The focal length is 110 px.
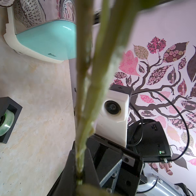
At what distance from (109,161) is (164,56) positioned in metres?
0.679

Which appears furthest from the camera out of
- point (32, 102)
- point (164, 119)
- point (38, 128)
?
point (164, 119)

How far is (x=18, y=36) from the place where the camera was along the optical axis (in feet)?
0.787

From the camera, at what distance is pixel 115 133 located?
0.549 ft

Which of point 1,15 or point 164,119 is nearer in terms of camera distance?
point 1,15

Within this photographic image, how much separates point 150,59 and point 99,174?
0.677 meters

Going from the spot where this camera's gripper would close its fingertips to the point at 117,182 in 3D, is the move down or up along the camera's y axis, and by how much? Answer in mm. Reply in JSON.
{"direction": "down", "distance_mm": 63}

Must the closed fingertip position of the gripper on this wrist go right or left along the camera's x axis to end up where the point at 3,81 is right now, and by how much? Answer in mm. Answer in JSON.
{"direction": "left", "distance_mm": 219}

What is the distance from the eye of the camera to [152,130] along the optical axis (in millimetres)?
227

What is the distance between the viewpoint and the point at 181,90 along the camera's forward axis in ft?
2.168

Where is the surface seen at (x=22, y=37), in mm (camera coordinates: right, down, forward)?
(-190, -144, 241)

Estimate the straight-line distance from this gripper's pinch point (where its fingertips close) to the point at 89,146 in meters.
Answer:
0.057

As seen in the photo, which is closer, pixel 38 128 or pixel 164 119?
pixel 38 128

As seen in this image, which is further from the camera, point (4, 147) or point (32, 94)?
point (32, 94)

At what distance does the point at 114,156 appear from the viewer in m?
0.144

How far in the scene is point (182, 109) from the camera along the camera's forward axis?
26.25 inches

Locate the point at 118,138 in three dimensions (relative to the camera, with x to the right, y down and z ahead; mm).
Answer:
(28, 55, 171)

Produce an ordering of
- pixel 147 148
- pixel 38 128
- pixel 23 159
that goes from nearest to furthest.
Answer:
pixel 147 148, pixel 23 159, pixel 38 128

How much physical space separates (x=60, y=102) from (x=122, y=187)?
43.1 centimetres

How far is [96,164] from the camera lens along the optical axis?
14.4 centimetres

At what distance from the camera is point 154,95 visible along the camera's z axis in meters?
0.682

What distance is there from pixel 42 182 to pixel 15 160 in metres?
0.157

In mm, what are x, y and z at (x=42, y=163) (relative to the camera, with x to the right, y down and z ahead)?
(-198, 219, 365)

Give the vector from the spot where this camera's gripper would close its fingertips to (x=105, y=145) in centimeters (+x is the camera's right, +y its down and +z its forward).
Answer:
(2.8, 1.5, 6.6)

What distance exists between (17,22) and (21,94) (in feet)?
0.607

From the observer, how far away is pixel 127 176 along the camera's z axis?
164mm
